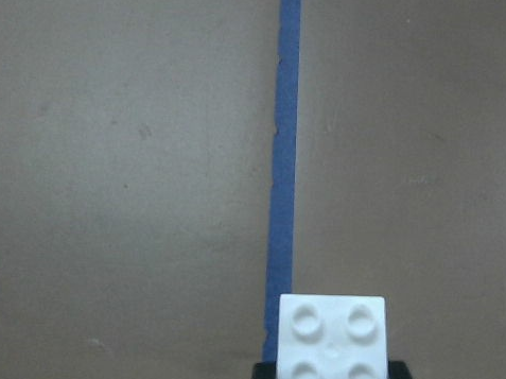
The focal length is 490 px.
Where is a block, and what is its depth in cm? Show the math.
Pixel: (331, 359)
Edges: (278, 350), (386, 353)
Span in the image = √((386 - 278)² + (353 - 350)²) = 108 px
Actual span ≈ 3.1 cm
Distance = focal length × actual span / span in the image = 490 × 3.1 / 108 = 14.1 cm
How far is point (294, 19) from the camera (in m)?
0.233
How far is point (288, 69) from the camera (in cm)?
22.4
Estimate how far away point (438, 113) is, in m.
0.218
